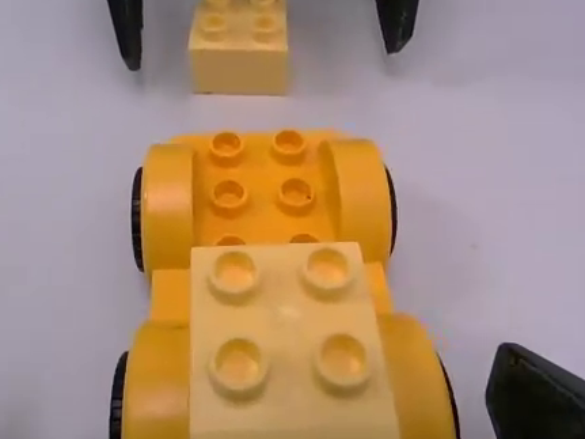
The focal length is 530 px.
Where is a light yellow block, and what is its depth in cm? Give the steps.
Pixel: (293, 415)
Endpoints: (190, 373), (386, 373)
Apparent size = 386 - 190 = 196 px
Actual size ≈ 3.1 cm
Depth = focal length * actual size / apparent size = 530 * 3.1 / 196 = 8.4 cm
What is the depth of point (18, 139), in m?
0.17
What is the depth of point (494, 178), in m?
0.16
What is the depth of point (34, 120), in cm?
17.8
